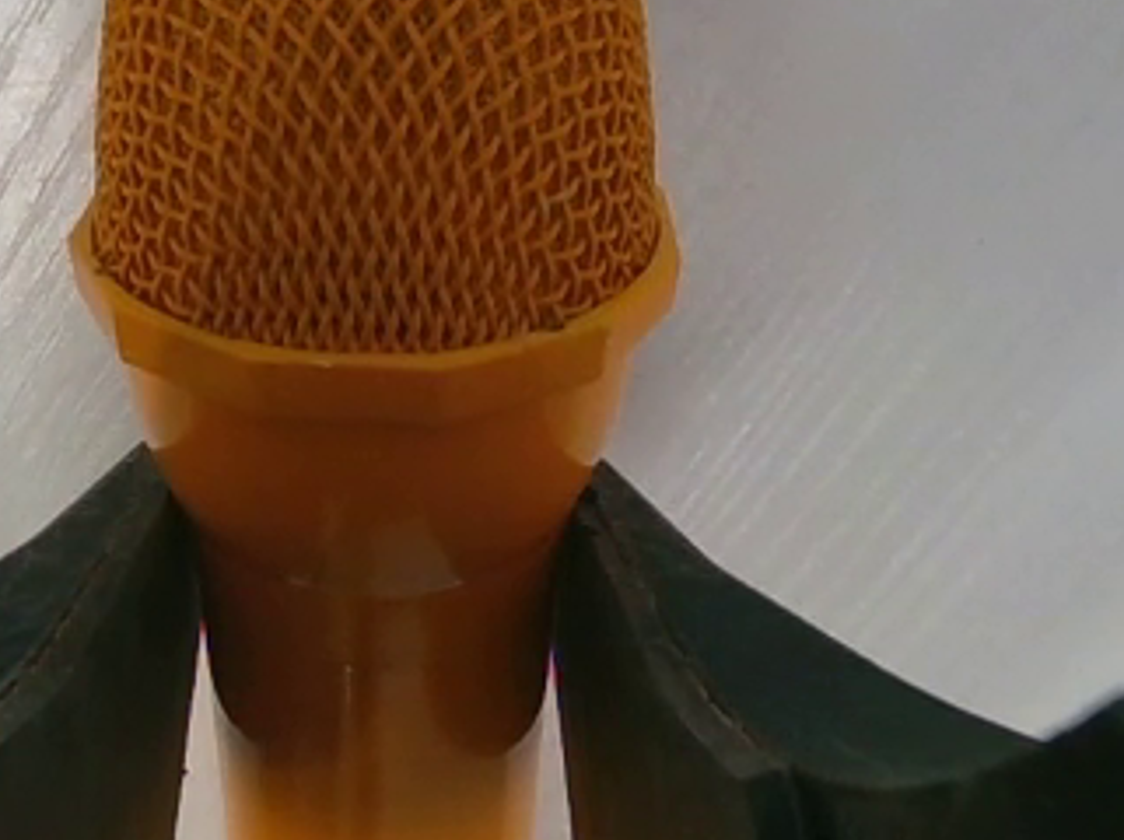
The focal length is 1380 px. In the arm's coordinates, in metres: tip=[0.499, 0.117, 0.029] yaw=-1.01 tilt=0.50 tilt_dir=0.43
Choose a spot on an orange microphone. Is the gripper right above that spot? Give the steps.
Orange microphone: pixel (376, 246)
Where the gripper would land: (375, 471)
Error right in the image ≈ -0.001 m
Error up in the image ≈ 0.041 m
Image right, in the arm's axes = (cos(yaw), sin(yaw)) = (cos(-1.01), sin(-1.01)) = (0.532, -0.847)
Image up, in the arm's axes = (-sin(yaw), cos(yaw)) = (0.847, 0.532)
Move = error right · image right + error up · image up = -0.001 · (0.532, -0.847) + 0.041 · (0.847, 0.532) = (0.034, 0.023) m
Goal = tip + move = (0.499, 0.117) + (0.034, 0.023) = (0.533, 0.140) m
Length of the move = √(0.034² + 0.023²) = 0.041 m
Lined up (within 0.02 m)? 0.041 ≥ 0.02, so no
